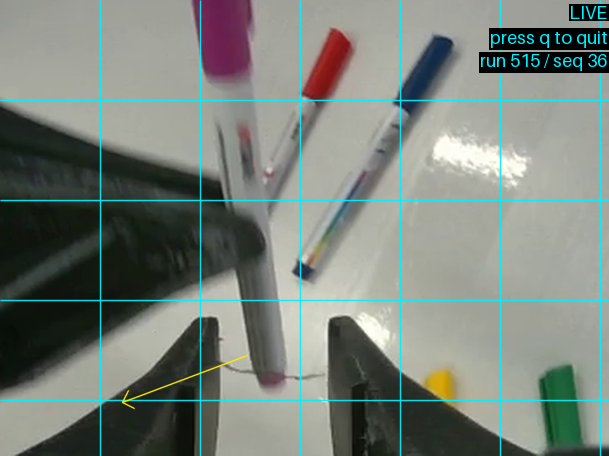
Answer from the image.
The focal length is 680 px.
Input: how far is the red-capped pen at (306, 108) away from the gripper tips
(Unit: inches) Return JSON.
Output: {"estimate_in": 9.6}
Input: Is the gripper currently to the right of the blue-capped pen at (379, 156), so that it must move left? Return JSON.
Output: {"estimate": false}
